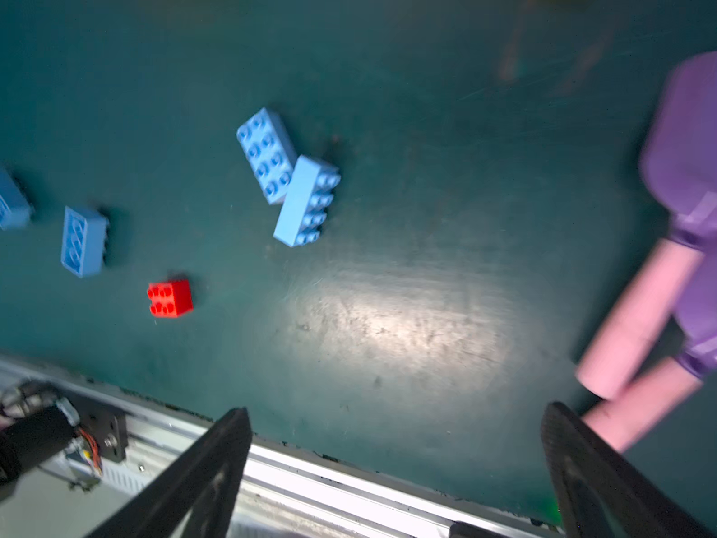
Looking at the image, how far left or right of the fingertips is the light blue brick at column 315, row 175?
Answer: Maybe 4.8 centimeters to the left.
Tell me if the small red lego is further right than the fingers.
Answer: Nope
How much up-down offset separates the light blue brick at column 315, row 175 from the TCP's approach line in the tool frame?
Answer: You need 3.3 centimeters up.
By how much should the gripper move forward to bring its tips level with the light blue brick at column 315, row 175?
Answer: About 16.4 centimeters, forward only.
